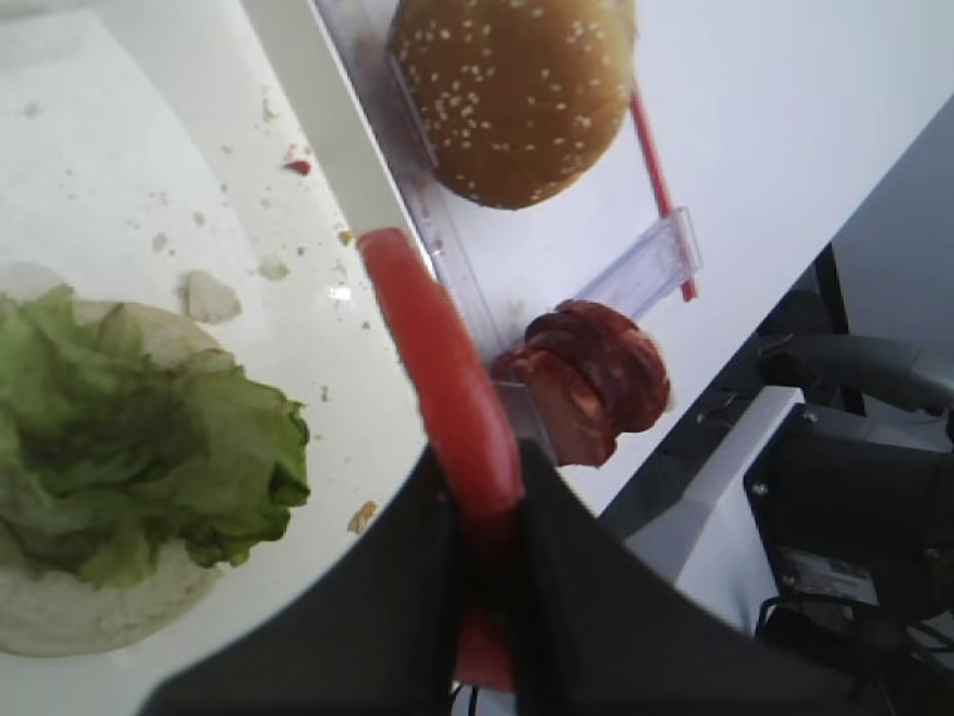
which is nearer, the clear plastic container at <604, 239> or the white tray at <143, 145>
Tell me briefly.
Looks like the white tray.

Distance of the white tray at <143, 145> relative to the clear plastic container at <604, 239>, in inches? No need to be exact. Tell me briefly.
About 9 in, straight-line.

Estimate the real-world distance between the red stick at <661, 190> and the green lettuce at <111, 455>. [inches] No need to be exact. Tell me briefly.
Around 12 in.

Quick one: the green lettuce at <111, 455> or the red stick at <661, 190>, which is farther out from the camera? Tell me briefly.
The red stick is more distant.

